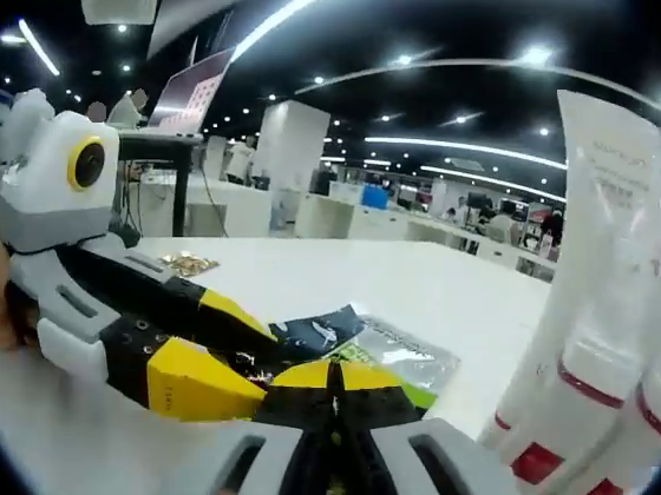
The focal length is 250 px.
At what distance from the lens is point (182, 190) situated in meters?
0.617

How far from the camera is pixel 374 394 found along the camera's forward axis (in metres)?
0.081

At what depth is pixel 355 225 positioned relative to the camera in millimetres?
2957

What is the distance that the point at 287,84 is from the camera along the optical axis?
11.959 ft

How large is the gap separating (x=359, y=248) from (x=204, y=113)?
0.452 metres

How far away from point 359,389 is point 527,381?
6.9 centimetres

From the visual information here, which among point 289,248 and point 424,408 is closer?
point 424,408

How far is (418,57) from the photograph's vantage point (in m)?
2.250

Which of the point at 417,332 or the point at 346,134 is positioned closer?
the point at 417,332

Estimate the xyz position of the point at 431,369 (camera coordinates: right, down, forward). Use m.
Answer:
(0.083, 0.101, 0.176)

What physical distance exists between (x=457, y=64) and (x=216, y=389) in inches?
129.79

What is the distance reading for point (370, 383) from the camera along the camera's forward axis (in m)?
0.088

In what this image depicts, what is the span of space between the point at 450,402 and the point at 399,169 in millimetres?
5248

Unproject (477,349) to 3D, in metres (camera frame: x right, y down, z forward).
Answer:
(0.157, 0.109, 0.218)

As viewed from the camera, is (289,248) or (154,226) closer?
(289,248)

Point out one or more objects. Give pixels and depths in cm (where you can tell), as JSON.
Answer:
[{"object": "small gold foil packet", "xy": [189, 263], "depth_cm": 27.0}, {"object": "white tube", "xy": [600, 248]}]

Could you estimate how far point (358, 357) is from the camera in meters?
0.175

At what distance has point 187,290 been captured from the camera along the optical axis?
0.386 feet
